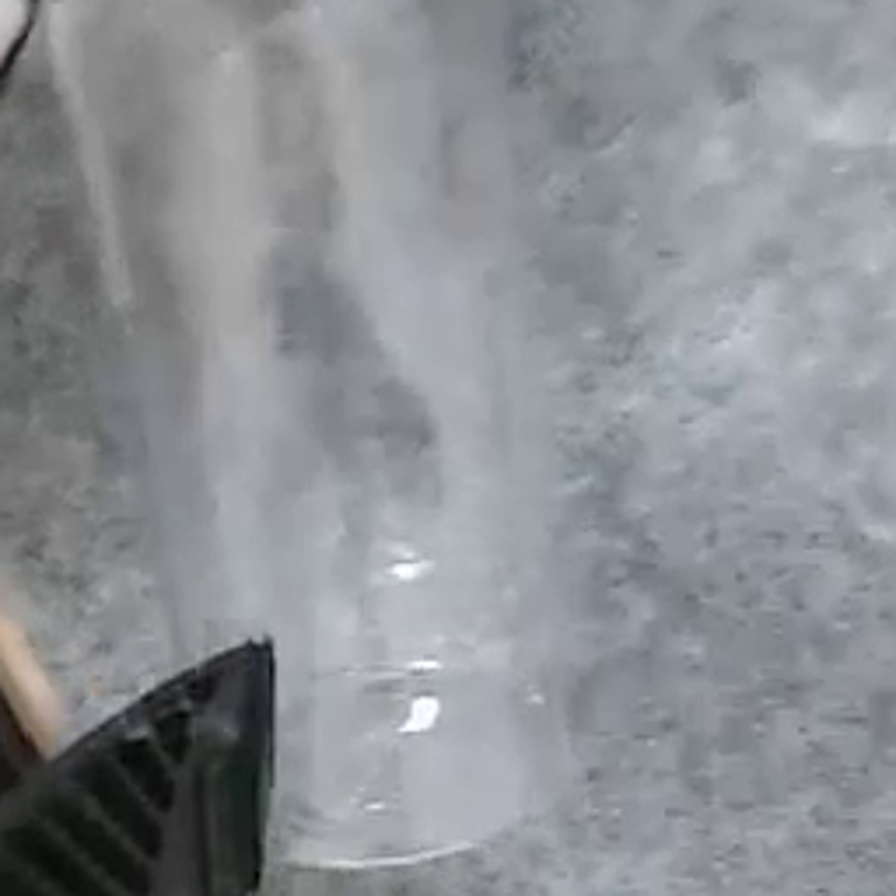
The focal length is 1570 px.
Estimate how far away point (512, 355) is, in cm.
18.0
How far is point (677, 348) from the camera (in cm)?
18.0
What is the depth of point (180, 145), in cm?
17.3
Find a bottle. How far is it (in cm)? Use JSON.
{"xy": [274, 33], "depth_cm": 17.0}
